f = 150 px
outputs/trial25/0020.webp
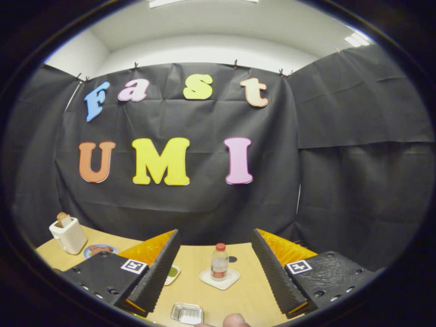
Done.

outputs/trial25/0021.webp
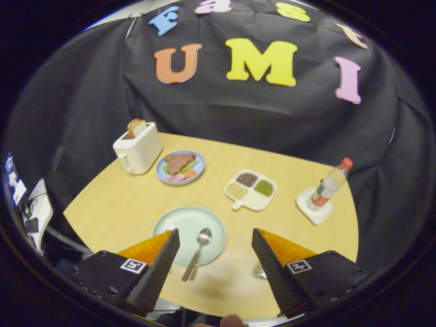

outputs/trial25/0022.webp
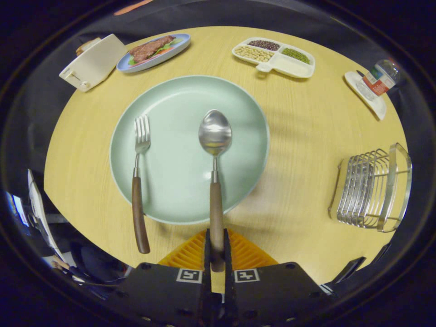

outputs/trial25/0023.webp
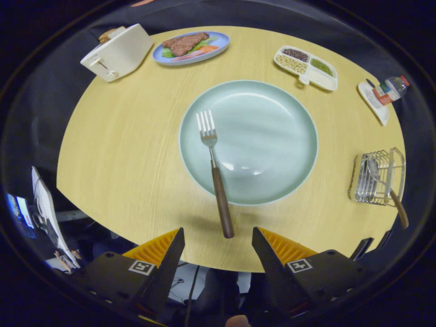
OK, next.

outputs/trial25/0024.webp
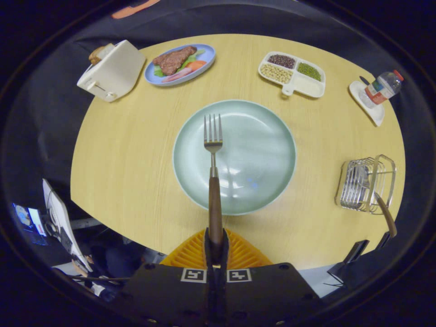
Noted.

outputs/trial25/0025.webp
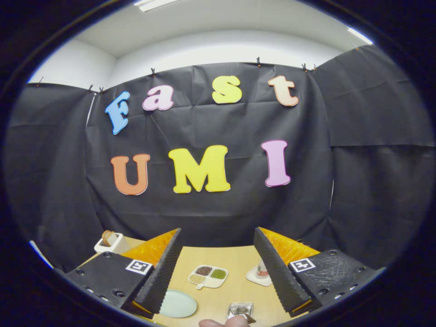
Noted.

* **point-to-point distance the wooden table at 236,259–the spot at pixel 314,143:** 100 cm
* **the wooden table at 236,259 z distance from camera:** 59 cm
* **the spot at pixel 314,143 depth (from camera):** 89 cm
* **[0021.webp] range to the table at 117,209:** 40 cm
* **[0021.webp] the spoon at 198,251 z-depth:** 29 cm
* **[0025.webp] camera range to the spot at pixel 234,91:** 95 cm
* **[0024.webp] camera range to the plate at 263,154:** 24 cm
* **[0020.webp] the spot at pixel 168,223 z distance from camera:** 79 cm
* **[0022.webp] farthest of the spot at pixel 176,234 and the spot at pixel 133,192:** the spot at pixel 176,234
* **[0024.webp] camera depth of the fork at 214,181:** 15 cm
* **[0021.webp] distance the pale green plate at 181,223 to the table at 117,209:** 25 cm
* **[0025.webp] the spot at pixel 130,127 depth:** 87 cm
